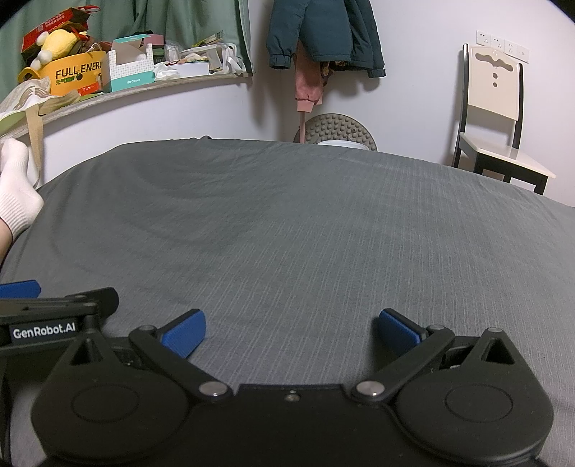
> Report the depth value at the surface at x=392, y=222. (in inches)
around 10.5 in
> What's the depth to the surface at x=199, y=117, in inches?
around 35.3 in
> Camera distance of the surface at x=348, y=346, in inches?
around 6.0 in
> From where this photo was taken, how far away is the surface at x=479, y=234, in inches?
around 9.9 in
